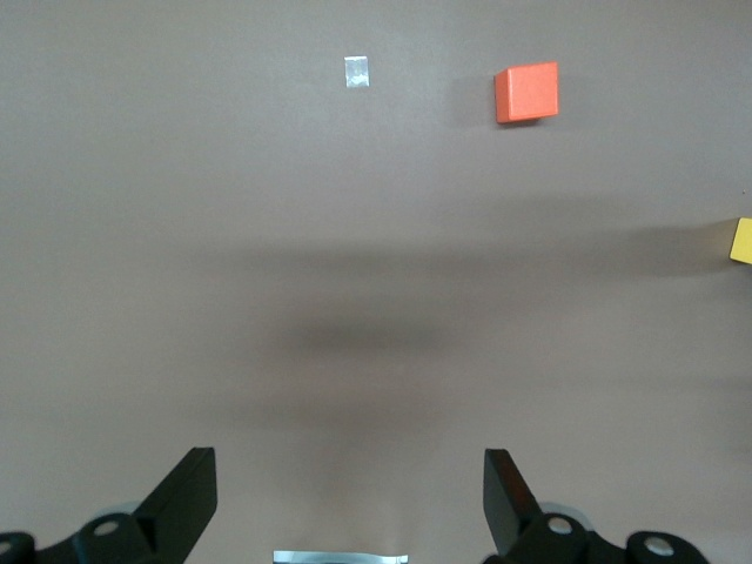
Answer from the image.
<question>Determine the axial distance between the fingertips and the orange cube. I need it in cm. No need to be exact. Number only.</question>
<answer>30</answer>
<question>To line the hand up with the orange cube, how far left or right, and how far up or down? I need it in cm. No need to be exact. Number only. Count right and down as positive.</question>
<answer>[15, -23]</answer>
